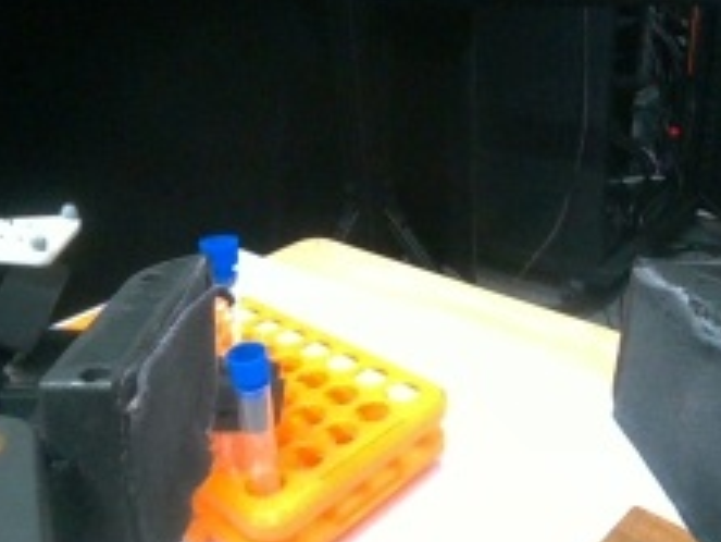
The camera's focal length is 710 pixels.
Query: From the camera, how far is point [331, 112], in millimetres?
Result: 1662 millimetres
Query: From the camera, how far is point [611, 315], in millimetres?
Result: 1754 millimetres
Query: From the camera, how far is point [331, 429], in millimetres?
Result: 342 millimetres
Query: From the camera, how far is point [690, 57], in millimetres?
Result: 1940 millimetres
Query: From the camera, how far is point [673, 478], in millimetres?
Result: 88 millimetres
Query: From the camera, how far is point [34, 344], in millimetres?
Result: 274 millimetres
